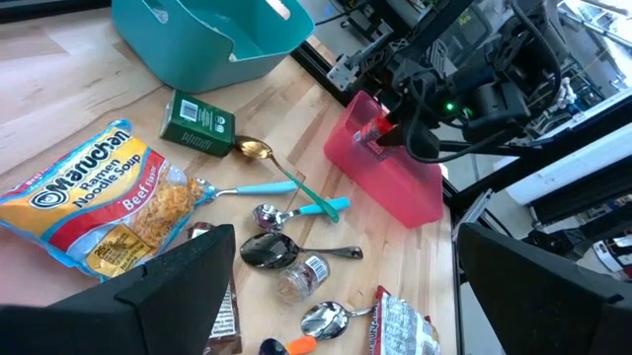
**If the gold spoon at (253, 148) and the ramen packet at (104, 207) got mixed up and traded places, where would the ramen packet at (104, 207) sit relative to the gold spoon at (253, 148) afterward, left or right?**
Right.

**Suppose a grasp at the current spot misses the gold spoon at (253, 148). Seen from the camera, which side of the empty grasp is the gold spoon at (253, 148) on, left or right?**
Left.

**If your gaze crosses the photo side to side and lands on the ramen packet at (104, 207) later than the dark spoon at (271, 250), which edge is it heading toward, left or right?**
Left.

